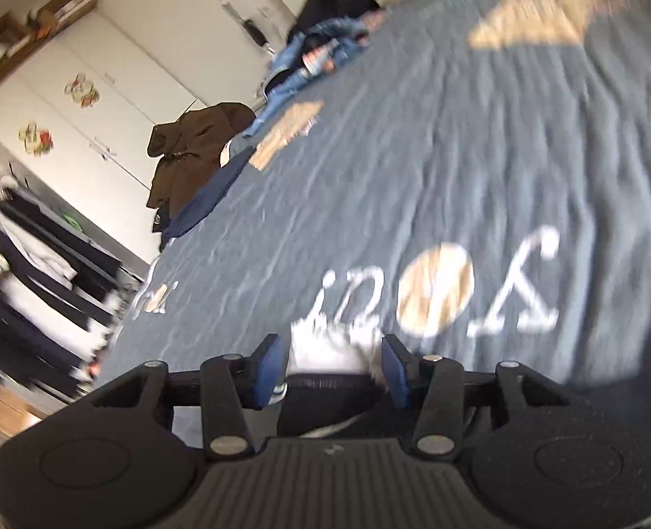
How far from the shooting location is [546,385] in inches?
2.93

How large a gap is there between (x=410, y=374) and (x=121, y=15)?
2.572 meters

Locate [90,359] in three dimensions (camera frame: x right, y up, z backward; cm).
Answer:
(-156.7, -63.4, -191.9)

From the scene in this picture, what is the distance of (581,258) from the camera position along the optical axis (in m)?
0.165

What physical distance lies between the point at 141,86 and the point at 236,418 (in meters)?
2.687

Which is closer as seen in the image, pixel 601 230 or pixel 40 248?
pixel 601 230

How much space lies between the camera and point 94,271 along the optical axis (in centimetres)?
173.4

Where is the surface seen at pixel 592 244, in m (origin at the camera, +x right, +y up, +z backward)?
(0.155, 0.011, -0.162)

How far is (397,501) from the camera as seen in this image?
0.047m

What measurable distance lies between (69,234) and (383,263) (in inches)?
79.12

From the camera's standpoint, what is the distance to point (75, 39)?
1.622 m

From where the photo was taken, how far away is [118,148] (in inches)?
75.11

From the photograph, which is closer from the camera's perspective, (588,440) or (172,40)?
(588,440)

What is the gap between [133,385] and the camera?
0.081m

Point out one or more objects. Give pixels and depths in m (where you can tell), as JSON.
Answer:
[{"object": "brown jacket", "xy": [193, 142], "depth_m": 1.083}, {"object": "black collar", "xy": [327, 396]}, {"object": "rack", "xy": [28, 262], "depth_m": 1.432}]

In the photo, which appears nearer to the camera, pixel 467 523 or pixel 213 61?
pixel 467 523

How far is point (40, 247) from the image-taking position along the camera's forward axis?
1.489 meters

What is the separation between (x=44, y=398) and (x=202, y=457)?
2265 mm
